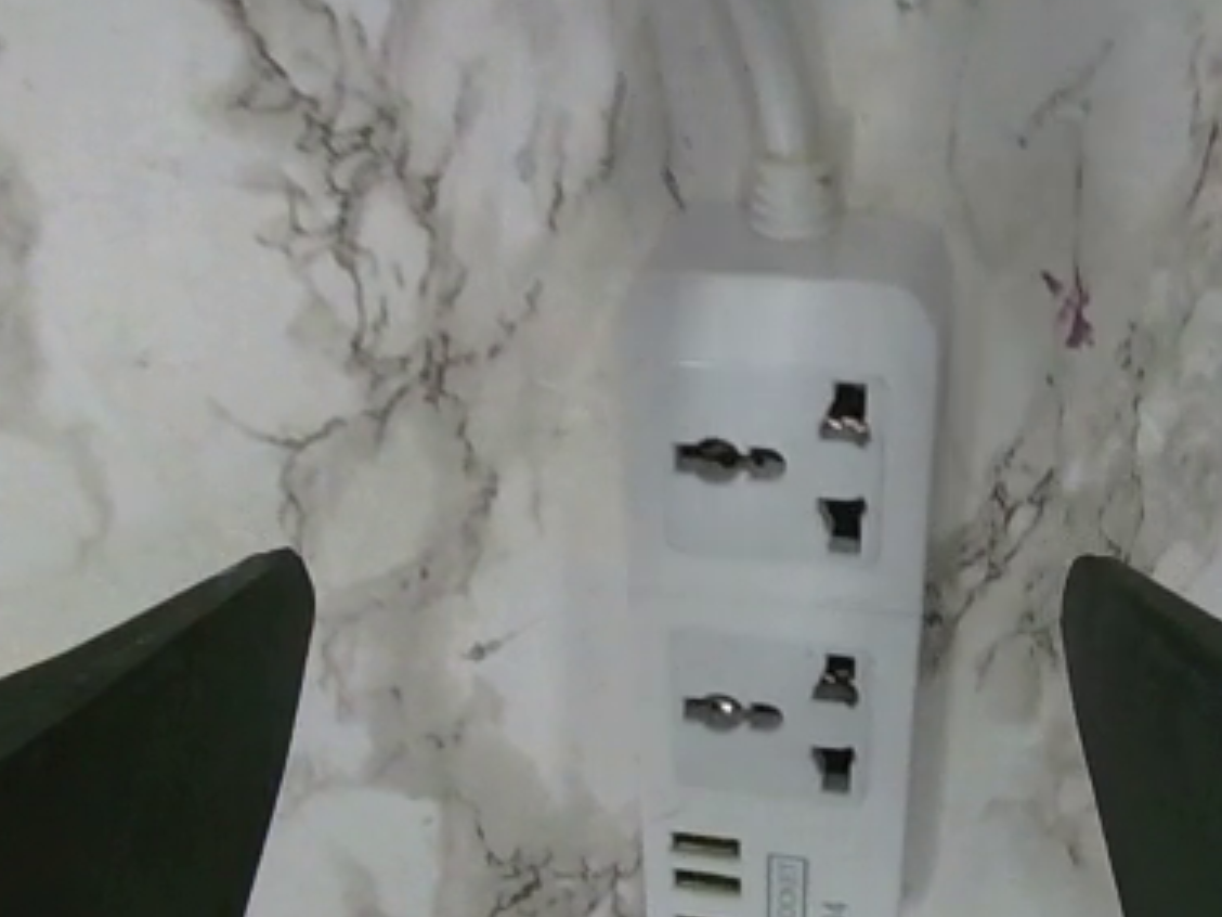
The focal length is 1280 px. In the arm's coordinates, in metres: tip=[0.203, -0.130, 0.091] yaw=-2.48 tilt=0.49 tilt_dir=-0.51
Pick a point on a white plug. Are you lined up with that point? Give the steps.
White plug: pixel (778, 359)
Spot straight below the gripper: (763, 419)
Gap right in the image ~ 0.002 m
Gap up in the image ~ 0.010 m
Image right, in the arm's axes = (cos(yaw), sin(yaw)) = (cos(-2.48), sin(-2.48)) = (-0.789, -0.614)
Image up, in the arm's axes = (-sin(yaw), cos(yaw)) = (0.614, -0.789)
Move = gap right * image right + gap up * image up = 0.002 * (-0.789, -0.614) + 0.010 * (0.614, -0.789) = (0.005, -0.009) m
Goal = tip + move = (0.203, -0.130) + (0.005, -0.009) = (0.208, -0.139) m
Distance to move = sqrt(0.005**2 + (-0.009)**2) = 0.010 m
Lined up (within 0.02 m)? 0.010 < 0.02, so yes
